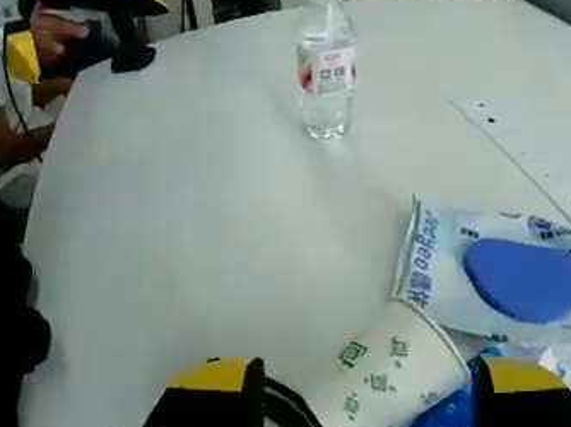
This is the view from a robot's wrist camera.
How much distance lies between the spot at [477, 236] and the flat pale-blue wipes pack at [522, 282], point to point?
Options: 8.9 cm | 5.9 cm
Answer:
5.9 cm
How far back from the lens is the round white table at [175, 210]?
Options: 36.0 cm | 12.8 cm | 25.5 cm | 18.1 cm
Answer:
36.0 cm
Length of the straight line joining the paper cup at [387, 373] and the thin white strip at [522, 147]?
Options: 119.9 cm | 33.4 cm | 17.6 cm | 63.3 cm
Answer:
33.4 cm
